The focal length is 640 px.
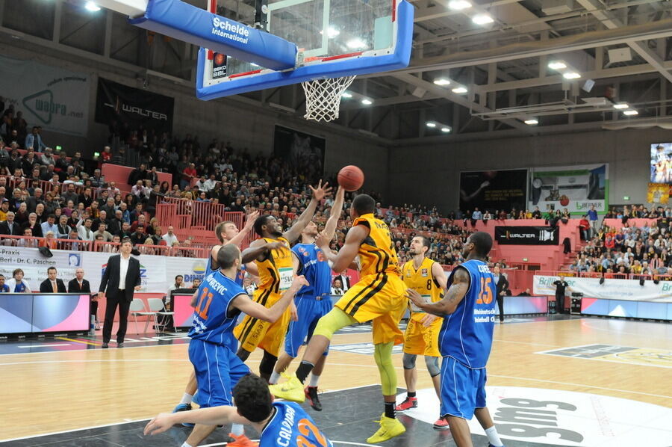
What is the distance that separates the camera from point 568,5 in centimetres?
2041

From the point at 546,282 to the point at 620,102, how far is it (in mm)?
9865

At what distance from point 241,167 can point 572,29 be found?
15249mm

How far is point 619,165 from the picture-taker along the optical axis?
116 ft

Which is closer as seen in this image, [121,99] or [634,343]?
[634,343]

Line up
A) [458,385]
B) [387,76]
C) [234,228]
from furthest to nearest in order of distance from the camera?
1. [387,76]
2. [234,228]
3. [458,385]

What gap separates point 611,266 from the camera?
28.5m

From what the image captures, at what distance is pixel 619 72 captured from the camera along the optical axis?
26219 millimetres

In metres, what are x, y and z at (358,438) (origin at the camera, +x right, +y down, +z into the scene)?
(0.21, 1.96, 5.82)

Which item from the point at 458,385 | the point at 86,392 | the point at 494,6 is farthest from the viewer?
the point at 494,6

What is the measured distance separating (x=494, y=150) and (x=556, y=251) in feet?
28.7

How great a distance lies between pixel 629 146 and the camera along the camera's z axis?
35.2 meters

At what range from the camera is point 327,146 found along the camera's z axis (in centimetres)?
3734

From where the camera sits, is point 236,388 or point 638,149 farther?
point 638,149

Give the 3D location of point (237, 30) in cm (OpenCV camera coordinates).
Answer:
(-112, -218, 721)

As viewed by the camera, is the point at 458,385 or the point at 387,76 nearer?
the point at 458,385

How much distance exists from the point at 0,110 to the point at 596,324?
2185cm

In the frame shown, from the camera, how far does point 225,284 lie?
4.66m

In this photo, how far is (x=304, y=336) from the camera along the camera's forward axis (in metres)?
7.18

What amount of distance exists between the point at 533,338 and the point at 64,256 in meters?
11.7

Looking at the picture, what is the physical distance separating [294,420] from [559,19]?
2400 cm

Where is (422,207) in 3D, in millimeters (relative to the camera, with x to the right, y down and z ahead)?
(5583, -1030, 40938)

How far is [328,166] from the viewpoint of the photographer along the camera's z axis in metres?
37.3
